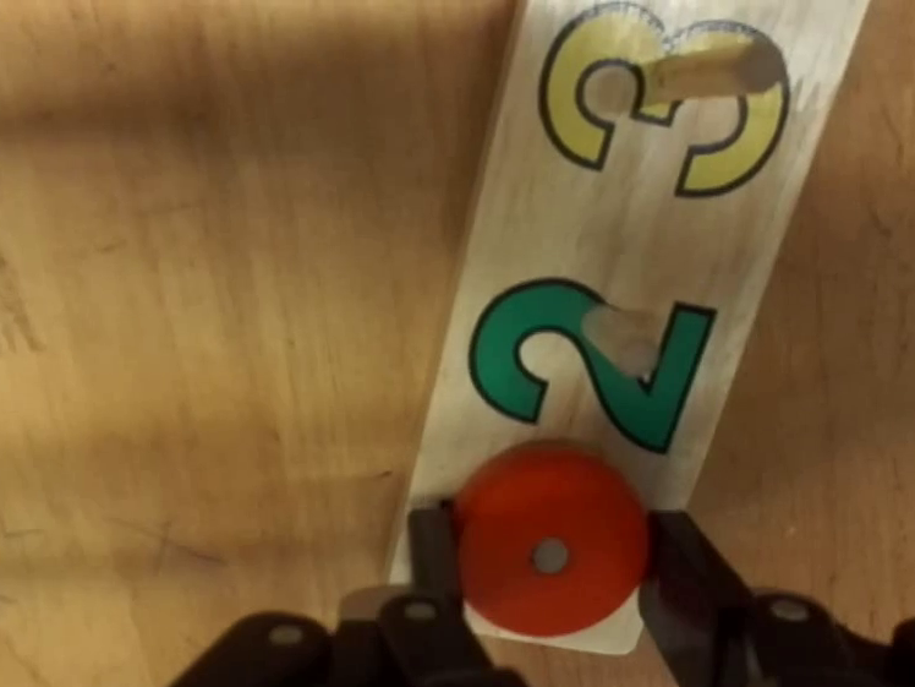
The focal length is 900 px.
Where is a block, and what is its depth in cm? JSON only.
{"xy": [552, 533], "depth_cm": 16.1}
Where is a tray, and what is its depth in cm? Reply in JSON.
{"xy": [618, 239], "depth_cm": 16.1}
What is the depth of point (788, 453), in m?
0.182
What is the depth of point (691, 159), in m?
0.156
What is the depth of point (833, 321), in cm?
17.2
